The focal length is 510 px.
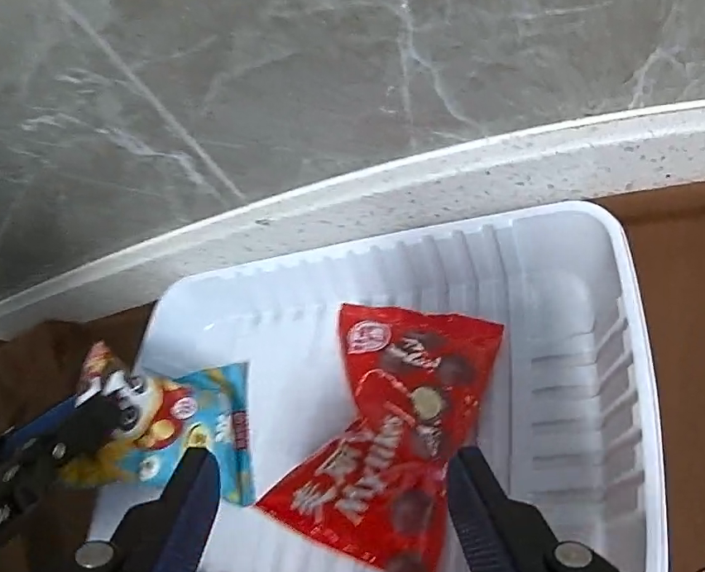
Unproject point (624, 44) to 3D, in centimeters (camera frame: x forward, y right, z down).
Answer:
(17.7, 11.7, -10.5)

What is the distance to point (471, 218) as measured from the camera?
0.256 meters

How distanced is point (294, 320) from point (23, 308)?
28.7 cm

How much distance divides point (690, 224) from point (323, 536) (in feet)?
0.743

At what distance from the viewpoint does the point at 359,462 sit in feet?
0.605

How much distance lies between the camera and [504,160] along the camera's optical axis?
22.8cm

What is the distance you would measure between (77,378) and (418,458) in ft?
1.028

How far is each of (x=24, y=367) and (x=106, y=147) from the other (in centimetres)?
27.6

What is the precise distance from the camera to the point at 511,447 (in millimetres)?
206

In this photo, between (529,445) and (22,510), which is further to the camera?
(529,445)

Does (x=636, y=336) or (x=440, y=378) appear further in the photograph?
(x=440, y=378)

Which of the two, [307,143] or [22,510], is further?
[307,143]

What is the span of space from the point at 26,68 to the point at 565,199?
0.936ft

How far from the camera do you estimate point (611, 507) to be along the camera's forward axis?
0.162 meters

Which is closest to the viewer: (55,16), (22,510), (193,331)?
(22,510)

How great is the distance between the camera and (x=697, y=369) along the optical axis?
0.598 ft

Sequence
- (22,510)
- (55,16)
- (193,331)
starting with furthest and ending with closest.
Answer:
(193,331) → (55,16) → (22,510)

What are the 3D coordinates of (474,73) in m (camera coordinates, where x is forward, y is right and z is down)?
(0.205, 0.054, -0.093)

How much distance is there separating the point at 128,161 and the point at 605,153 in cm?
25.2

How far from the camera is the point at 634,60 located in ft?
0.598

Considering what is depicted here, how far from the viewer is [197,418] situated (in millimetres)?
250

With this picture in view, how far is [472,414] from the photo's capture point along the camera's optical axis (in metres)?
0.202

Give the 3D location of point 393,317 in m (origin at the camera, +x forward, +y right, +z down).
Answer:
(0.239, 0.019, 0.015)
